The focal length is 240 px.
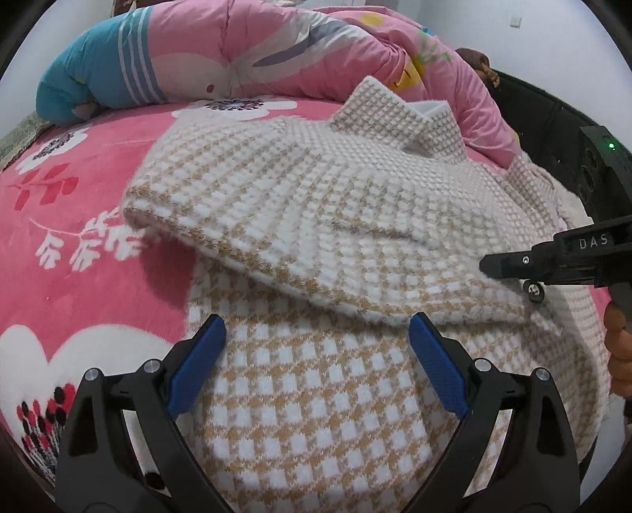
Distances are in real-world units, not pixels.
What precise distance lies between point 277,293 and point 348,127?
0.285 m

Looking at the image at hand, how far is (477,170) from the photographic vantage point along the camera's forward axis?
32.7cm

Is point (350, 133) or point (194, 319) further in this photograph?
point (350, 133)

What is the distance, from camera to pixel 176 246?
5.42 inches

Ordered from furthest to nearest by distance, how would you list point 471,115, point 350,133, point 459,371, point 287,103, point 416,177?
point 471,115 > point 287,103 > point 350,133 > point 416,177 > point 459,371

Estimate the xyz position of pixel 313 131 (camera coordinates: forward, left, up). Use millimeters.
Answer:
(288, 6, 156)

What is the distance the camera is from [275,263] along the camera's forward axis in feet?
0.359

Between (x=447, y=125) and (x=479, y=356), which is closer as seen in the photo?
(x=479, y=356)

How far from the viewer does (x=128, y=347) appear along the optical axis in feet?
0.286

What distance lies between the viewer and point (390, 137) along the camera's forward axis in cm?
31.8

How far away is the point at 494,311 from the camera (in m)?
0.123

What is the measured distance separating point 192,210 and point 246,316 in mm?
57

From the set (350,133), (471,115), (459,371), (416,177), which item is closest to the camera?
(459,371)

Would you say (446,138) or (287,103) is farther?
(287,103)

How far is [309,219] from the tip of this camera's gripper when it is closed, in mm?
59

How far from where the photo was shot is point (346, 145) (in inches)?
10.67

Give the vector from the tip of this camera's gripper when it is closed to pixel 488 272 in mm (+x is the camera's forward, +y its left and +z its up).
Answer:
(15, -125, 19)

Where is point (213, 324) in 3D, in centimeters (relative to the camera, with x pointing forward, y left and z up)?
(9.7, 4.6, -3.2)

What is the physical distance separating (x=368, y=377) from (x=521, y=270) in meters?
0.126

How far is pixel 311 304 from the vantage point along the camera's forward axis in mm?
126

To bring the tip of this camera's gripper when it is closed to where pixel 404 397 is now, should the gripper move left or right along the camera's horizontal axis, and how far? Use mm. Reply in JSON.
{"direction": "right", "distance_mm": 42}

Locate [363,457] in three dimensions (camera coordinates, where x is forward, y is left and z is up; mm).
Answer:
(75, -20, -89)

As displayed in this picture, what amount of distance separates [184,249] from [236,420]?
0.344ft

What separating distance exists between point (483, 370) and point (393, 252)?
9.7cm

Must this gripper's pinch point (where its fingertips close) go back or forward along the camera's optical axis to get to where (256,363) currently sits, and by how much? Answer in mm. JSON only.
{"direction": "back", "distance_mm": 32}

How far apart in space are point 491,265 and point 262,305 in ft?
0.519

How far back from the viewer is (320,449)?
0.076 m
